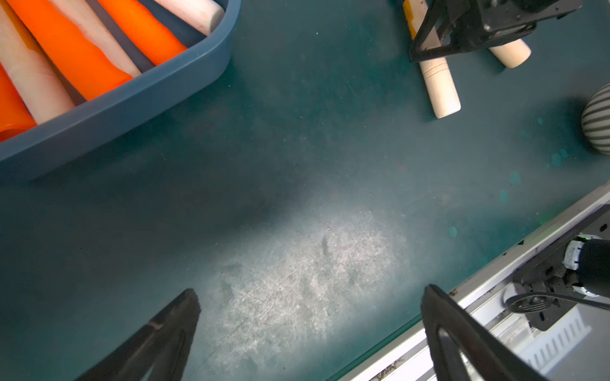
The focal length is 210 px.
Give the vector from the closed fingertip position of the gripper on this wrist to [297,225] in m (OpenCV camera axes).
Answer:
(-0.006, -0.014, 0.117)

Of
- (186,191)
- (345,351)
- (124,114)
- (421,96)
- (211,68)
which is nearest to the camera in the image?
(124,114)

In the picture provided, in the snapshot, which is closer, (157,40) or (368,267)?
(157,40)

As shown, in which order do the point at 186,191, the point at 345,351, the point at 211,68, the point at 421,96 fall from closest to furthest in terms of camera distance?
the point at 211,68 < the point at 186,191 < the point at 345,351 < the point at 421,96

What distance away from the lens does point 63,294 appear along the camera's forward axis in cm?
17.0

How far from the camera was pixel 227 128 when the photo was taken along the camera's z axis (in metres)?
0.20

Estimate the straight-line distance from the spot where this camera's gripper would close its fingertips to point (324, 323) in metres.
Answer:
0.14

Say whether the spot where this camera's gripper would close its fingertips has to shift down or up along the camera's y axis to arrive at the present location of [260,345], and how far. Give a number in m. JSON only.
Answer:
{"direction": "down", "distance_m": 0.089}

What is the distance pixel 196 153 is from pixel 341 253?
0.552ft

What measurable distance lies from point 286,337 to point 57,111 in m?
0.25

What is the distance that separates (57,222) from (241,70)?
0.20 metres

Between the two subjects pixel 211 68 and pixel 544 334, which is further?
pixel 544 334

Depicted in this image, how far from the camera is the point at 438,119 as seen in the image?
255 mm

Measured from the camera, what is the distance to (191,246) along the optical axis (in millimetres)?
191

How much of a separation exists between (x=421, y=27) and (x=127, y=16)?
27.1 cm

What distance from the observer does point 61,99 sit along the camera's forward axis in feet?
0.51

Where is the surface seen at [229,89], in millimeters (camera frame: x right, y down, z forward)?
(-71, -88, 207)

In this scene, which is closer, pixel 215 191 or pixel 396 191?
pixel 215 191

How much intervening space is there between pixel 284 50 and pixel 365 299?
256 mm

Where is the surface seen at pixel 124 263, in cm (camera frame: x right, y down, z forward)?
(-15.1, 6.1, 18.0)

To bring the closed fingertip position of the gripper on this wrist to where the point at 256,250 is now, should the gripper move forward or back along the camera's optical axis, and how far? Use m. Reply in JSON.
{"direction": "forward", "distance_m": 0.108}

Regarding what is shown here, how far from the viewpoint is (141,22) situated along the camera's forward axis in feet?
0.57

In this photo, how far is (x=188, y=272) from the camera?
0.19 meters

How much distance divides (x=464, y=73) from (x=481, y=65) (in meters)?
0.03

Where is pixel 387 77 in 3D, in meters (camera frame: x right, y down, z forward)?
(0.097, -0.116, 0.244)

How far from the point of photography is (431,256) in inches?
9.54

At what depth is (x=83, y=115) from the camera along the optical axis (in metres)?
0.12
